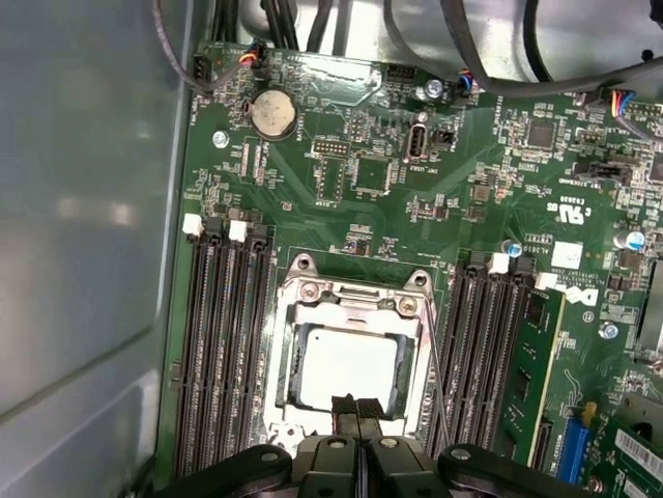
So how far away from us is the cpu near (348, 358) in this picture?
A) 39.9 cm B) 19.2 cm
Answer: B
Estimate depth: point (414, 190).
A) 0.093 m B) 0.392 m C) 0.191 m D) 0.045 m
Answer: C
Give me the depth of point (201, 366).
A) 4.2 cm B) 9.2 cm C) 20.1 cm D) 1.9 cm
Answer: C
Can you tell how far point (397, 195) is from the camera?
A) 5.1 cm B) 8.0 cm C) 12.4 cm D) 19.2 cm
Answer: D
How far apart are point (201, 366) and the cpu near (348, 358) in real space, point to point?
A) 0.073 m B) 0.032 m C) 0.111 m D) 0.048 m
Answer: A
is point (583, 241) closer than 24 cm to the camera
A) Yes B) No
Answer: A
